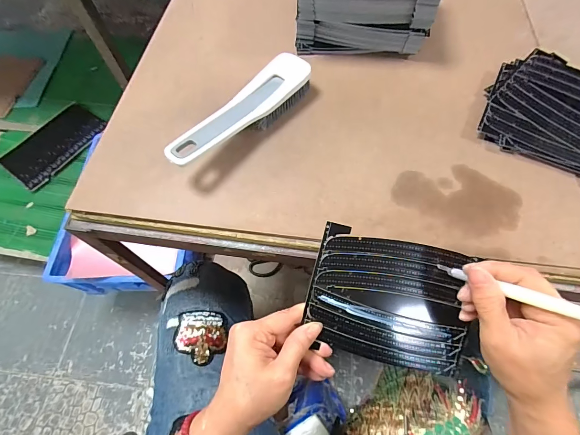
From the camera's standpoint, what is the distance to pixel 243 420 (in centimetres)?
24.9

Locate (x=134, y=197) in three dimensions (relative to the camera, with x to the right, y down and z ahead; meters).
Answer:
(-0.163, -0.021, 0.337)

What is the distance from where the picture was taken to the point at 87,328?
1057 millimetres

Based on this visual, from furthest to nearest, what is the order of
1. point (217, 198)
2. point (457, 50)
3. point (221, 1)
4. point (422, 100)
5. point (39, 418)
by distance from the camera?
point (39, 418) > point (221, 1) > point (457, 50) > point (422, 100) > point (217, 198)

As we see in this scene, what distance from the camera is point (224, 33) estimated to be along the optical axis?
0.462 m

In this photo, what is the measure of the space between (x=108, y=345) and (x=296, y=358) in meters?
0.993

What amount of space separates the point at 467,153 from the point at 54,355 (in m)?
1.269

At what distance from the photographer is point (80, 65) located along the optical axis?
4.665 feet

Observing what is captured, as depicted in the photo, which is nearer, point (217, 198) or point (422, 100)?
point (217, 198)

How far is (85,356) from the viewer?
1018 mm

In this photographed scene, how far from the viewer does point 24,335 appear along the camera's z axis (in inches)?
41.48

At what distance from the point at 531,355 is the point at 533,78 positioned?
331 mm

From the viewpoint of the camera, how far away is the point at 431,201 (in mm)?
326

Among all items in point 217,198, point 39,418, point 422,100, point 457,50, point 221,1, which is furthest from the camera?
point 39,418

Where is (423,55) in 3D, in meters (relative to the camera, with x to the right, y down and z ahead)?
(0.176, -0.215, 0.424)

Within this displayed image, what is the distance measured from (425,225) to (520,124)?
17.1cm

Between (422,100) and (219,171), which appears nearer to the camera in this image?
(219,171)

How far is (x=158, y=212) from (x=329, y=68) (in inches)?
10.96

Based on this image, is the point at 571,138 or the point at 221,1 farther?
the point at 221,1

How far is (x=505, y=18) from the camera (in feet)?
1.488

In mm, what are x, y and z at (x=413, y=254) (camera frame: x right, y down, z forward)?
(114, 34, 295)

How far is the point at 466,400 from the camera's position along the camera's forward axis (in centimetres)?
43.9

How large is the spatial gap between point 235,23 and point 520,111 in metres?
0.397
